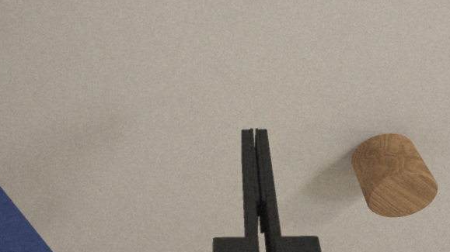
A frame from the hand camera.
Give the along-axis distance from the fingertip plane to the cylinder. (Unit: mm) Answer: 49
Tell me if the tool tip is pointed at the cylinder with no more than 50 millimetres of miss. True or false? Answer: false
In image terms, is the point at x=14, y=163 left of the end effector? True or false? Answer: true
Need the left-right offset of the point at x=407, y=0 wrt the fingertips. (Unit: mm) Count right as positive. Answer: +101
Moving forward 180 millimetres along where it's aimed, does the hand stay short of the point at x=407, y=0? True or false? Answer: false
